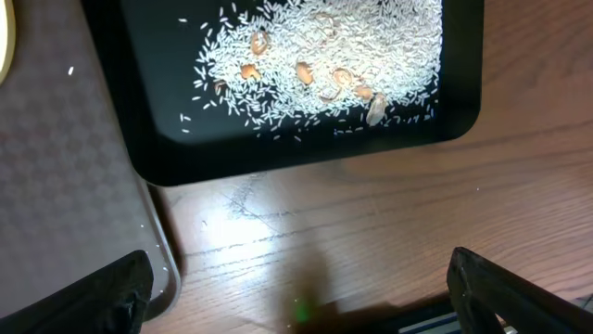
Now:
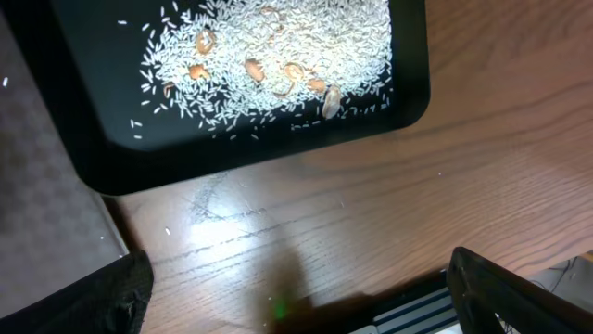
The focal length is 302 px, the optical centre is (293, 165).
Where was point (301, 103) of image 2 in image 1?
[346, 109]
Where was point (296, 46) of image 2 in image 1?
[347, 53]
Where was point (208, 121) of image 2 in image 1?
[254, 120]
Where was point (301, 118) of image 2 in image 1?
[345, 123]
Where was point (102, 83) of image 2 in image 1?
[158, 77]
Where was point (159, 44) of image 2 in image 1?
[215, 42]
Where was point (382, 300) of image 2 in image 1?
[407, 312]
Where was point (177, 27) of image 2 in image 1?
[234, 27]
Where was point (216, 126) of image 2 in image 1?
[261, 126]
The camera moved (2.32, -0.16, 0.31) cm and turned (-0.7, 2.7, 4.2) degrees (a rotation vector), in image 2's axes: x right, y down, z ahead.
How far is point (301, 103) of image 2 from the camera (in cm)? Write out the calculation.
In image 1: (346, 109)
Lens distortion: small
With the camera's turn undone = (346, 109) rotated by (0.7, -2.7, -4.2) degrees = (327, 102)
Disparity in x = 327 - 301 = 26 px
Pixels from centre = 327 - 293 = 34 px
Depth = (focal length * move right - pixels from centre * move ahead) / disparity = (302 * 2.32 - 34 * 0.31) / 26 = (700.64 - 10.54) / 26 = 690.1 / 26 = 26.5 cm
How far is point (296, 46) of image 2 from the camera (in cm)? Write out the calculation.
In image 1: (347, 53)
Lens distortion: small
With the camera's turn undone = (347, 53) rotated by (0.7, -2.7, -4.2) degrees = (324, 46)
Disparity in x = 324 - 296 = 28 px
Pixels from centre = 324 - 293 = 31 px
Depth = (focal length * move right - pixels from centre * move ahead) / disparity = (302 * 2.32 - 31 * 0.31) / 28 = (700.64 - 9.61) / 28 = 691.03 / 28 = 24.7 cm
